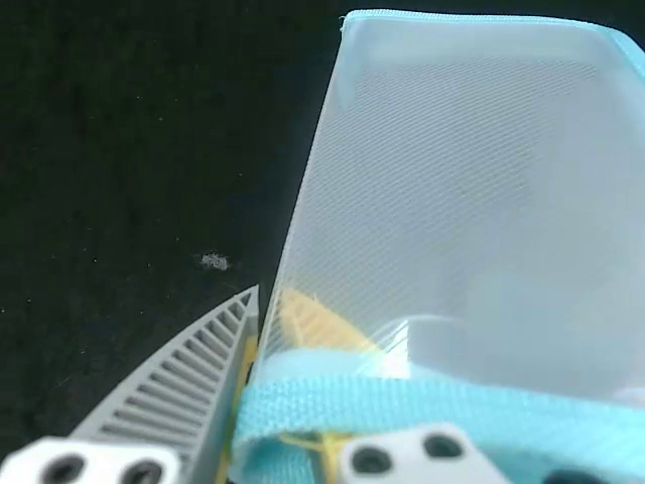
Operator: What's the distance from my viewpoint to the spot at pixel (25,25)?
Robot: ~23.0 centimetres
Operator: Please report the distance between the lens and the spot at pixel (197,206).
Robot: ~23.8 centimetres
Operator: Estimate depth: the spot at pixel (108,54).
Robot: ~23.3 centimetres
